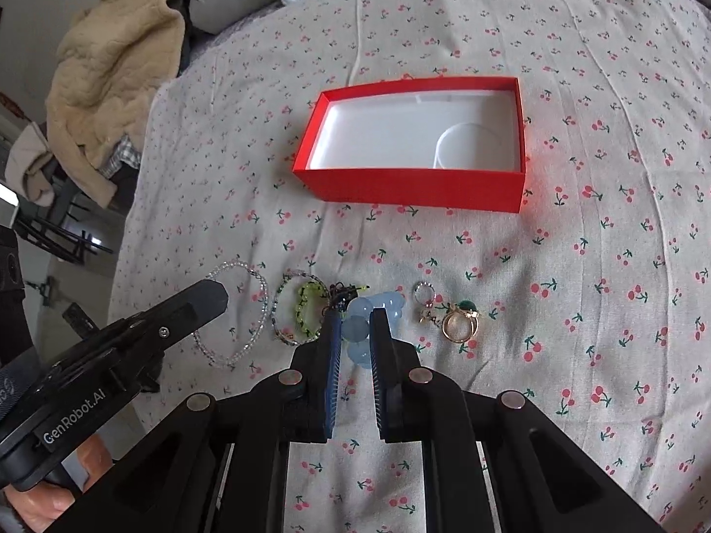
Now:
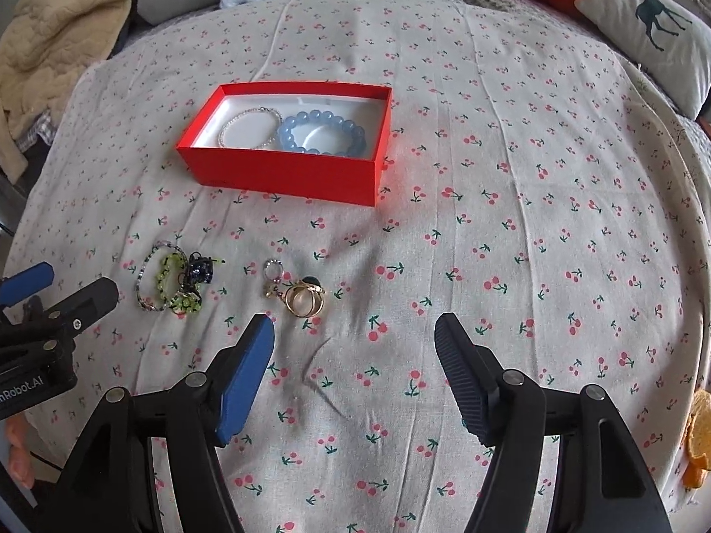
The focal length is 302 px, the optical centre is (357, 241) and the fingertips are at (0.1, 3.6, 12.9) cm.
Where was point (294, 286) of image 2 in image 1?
[447, 308]
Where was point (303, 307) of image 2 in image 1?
[458, 330]
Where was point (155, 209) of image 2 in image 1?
[277, 233]
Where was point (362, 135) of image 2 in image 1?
[499, 136]
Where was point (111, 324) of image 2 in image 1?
[248, 357]
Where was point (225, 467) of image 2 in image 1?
[381, 489]
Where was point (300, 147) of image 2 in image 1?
[434, 155]
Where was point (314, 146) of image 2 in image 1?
[448, 152]
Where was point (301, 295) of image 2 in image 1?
[454, 318]
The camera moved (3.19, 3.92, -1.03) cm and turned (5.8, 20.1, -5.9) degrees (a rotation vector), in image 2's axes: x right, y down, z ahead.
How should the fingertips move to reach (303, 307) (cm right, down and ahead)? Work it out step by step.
Match in image 1: (458, 330)
Lens distortion: too large to triangulate
Depth ≈ 21.0 cm
Right of the camera = (x - centre x) * depth / focal length = (303 - 357) * 21.0 / 302 = -3.8 cm
Down from the camera = (y - centre y) * depth / focal length = (307 - 241) * 21.0 / 302 = 4.6 cm
Offset = (right, down, depth) - fingertips = (-3.8, 4.6, 21.0) - (0.1, 3.6, 12.9) = (-3.9, 1.0, 8.1) cm
Is that point where the fingertips would close? no
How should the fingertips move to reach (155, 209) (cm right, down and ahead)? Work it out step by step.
Match in image 1: (277, 233)
Lens distortion: too large to triangulate
Depth ≈ 25.2 cm
Right of the camera ≈ -20.2 cm
Down from the camera ≈ -3.2 cm
Offset = (right, down, depth) - fingertips = (-20.2, -3.2, 25.2) - (0.1, 3.6, 12.9) = (-20.3, -6.8, 12.3) cm
Is that point where the fingertips would close? no
